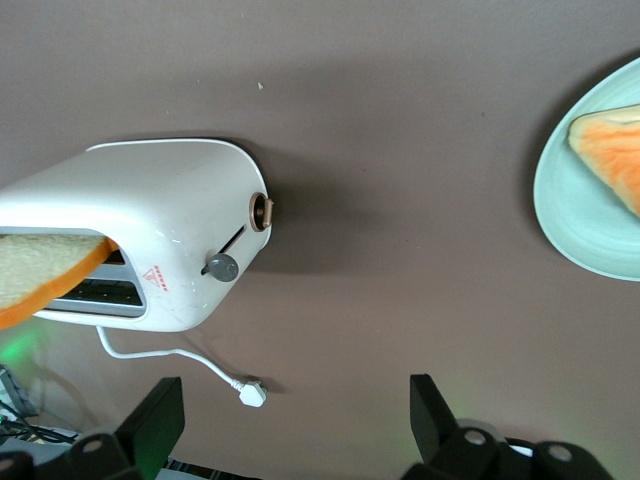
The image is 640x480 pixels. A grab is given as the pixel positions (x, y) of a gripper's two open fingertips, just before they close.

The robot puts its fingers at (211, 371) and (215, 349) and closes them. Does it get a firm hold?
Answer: Yes

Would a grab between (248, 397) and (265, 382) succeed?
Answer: No

